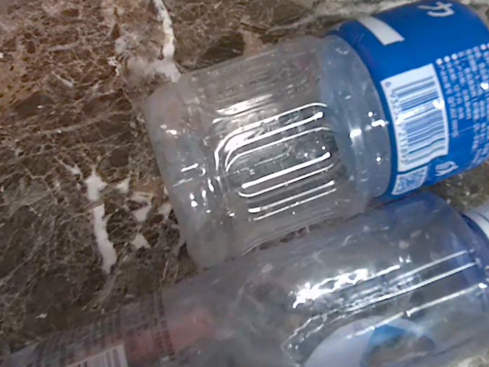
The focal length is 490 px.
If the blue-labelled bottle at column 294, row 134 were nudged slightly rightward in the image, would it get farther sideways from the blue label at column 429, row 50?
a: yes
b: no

b: no

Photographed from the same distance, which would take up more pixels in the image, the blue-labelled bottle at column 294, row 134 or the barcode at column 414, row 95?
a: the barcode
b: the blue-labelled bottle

b: the blue-labelled bottle

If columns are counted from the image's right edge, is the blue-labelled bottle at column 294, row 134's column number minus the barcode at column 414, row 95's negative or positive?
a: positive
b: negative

a: positive

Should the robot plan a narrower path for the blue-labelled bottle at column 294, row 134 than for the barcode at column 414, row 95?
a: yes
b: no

b: no

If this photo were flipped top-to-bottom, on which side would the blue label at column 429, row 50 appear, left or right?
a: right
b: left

a: right

